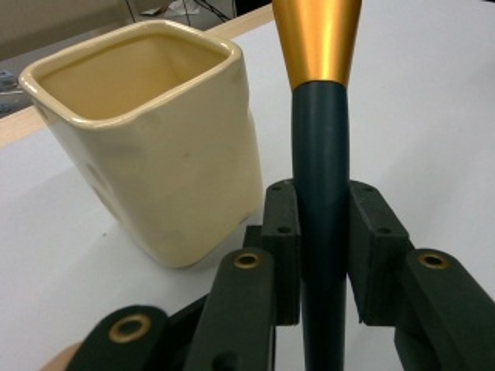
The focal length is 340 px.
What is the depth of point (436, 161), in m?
0.262
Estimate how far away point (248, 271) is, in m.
0.067
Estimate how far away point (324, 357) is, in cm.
10.1
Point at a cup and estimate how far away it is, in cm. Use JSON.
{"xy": [138, 93], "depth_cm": 20.2}
